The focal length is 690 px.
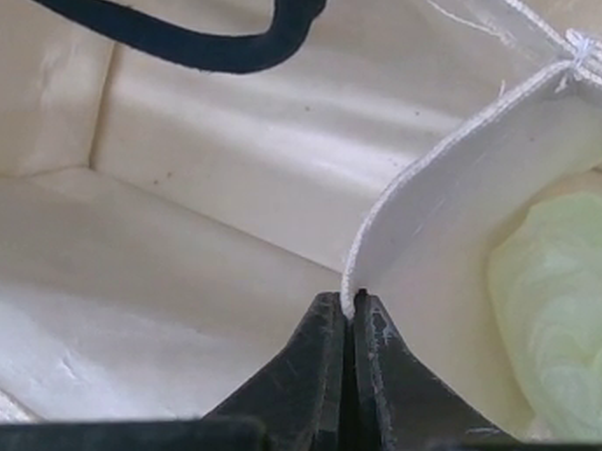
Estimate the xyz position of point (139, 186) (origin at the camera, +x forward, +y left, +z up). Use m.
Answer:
(0.458, 0.104, 0.026)

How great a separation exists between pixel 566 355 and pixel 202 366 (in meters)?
0.150

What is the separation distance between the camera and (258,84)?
1.353 ft

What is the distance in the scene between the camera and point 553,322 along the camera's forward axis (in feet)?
0.939

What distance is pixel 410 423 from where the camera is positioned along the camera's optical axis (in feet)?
0.249

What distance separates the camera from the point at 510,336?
0.965 ft

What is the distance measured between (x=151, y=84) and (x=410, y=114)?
0.586ft

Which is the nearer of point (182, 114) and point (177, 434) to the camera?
point (177, 434)

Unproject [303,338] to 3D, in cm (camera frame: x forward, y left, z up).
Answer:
(11.2, -0.1, -1.8)

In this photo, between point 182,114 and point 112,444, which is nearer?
point 112,444

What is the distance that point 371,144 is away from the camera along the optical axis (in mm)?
378

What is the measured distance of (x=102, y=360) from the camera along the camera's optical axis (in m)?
0.228

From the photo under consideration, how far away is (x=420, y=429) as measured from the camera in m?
0.075

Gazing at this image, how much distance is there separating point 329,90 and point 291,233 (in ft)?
0.282

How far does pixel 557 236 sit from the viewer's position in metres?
0.302

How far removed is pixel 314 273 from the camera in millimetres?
385

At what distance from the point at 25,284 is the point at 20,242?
0.046 meters

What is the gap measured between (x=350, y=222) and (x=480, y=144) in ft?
0.840

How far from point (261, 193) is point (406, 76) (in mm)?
112

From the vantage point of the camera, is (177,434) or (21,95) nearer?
(177,434)

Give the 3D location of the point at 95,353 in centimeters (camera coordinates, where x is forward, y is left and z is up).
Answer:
(23.0, 6.7, -4.2)
